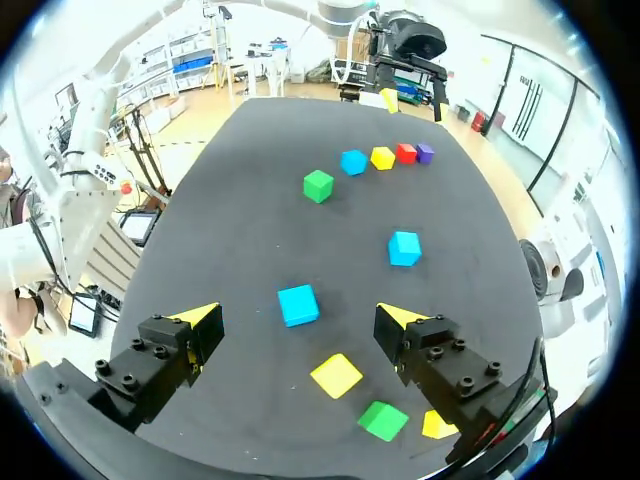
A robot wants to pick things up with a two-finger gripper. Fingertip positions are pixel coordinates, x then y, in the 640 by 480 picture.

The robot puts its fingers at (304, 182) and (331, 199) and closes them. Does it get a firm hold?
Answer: Yes

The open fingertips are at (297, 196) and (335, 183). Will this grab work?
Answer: Yes

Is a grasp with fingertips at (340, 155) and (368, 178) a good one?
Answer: Yes

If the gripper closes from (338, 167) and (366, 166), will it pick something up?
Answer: Yes

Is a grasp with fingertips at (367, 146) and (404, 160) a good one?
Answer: No

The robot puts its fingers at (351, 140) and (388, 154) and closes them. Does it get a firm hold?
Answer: No

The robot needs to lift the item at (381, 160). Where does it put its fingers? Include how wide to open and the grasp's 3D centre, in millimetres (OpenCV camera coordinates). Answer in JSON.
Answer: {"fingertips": [[362, 152], [401, 168]], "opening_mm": 80, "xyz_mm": [143, -135, 361]}

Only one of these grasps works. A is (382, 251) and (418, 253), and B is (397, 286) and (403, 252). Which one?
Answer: A

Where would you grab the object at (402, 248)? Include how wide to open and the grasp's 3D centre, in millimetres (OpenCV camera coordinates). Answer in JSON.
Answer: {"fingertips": [[383, 255], [420, 258]], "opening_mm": 53, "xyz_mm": [118, 31, 240]}

